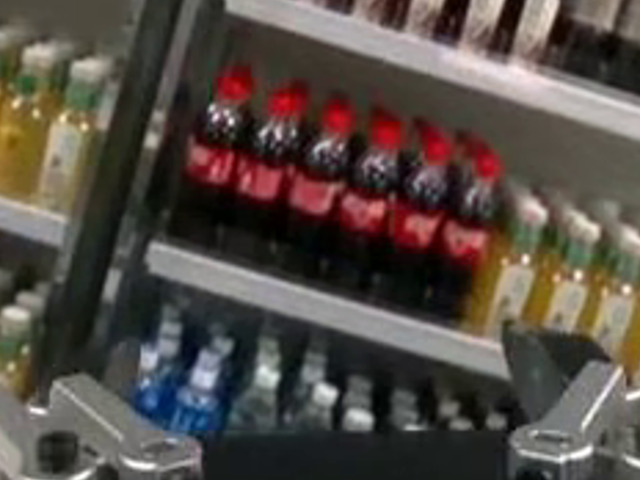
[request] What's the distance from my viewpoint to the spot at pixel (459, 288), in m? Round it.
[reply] 1.3
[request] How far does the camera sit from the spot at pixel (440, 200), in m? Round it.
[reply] 1.2
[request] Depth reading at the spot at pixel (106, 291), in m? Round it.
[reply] 1.1
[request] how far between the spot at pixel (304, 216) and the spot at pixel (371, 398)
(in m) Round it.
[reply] 0.3
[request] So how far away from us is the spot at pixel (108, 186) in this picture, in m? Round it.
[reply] 1.1
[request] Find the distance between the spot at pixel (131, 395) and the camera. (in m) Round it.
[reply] 1.2
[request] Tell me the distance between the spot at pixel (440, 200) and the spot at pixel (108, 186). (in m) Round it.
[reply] 0.4
